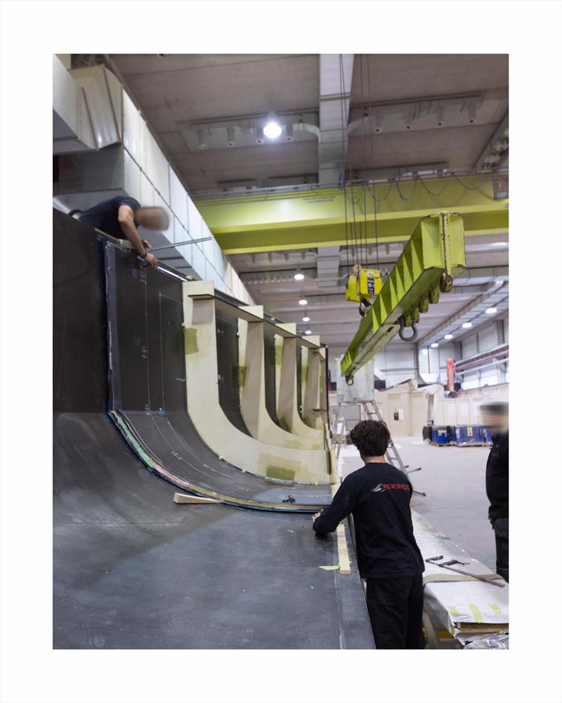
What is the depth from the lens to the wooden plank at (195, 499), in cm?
252.5
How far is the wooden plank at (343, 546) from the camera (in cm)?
193.8
